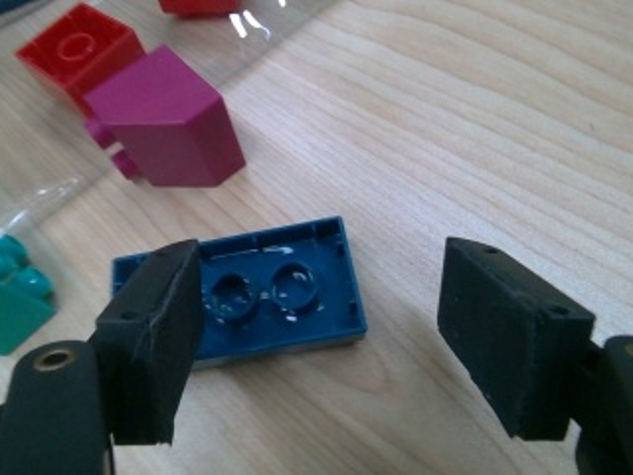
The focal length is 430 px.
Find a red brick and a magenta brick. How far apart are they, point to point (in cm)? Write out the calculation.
Red brick: pixel (78, 50), depth ≈ 15.3 cm
Magenta brick: pixel (167, 119), depth ≈ 11.5 cm
Difference across the image ≈ 5.5 cm
Depth difference = 15.3 - 11.5 = 3.8 cm
Straight-line distance = sqrt(difference across the image^2 + depth difference^2) = sqrt(5.5^2 + 3.8^2) = 6.7 cm
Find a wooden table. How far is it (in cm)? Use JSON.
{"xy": [539, 129], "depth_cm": 13.4}
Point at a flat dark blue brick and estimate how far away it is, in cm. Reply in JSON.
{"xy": [281, 291], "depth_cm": 11.8}
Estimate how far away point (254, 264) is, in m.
0.123
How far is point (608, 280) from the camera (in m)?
0.112
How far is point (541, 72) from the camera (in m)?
0.144
